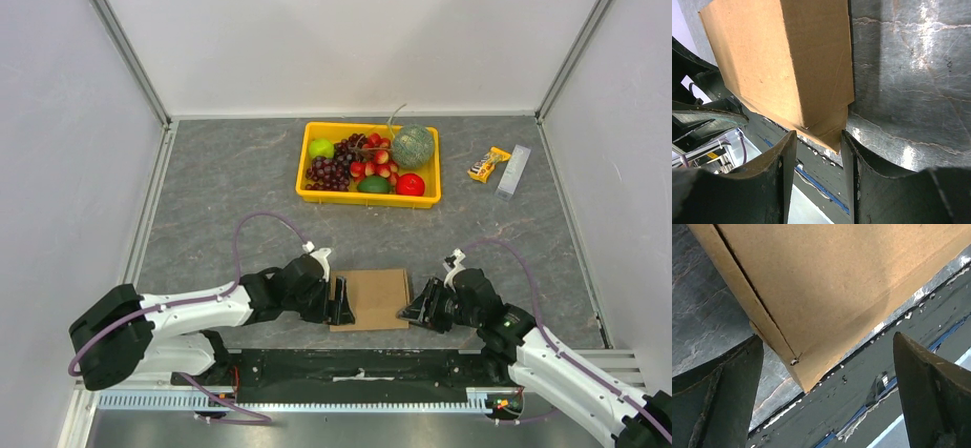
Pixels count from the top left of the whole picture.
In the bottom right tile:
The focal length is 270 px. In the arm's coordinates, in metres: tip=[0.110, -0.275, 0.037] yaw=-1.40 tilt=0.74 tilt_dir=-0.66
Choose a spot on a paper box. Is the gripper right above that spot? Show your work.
Paper box: at (841, 242)
Going straight down, the gripper lands at: (799, 320)
Offset right in the picture ≈ -0.009 m, after correcting for the viewing angle (in raw pixels, the point is right of the landing spot)
Offset up in the picture ≈ 0.056 m
Picture right, in the arm's axes = (cos(yaw), sin(yaw)) = (cos(-1.40), sin(-1.40)) = (0.170, -0.985)
Picture up, in the arm's axes = (-sin(yaw), cos(yaw)) = (0.985, 0.170)
Move = offset right × picture right + offset up × picture up = -0.009 × (0.170, -0.985) + 0.056 × (0.985, 0.170) = (0.054, 0.018) m
Goal = tip + move = (0.110, -0.275) + (0.054, 0.018) = (0.164, -0.257) m
Length of the move = √(0.054² + 0.018²) = 0.057 m
Lined up (within 0.02 m)? 0.057 ≥ 0.02, so no
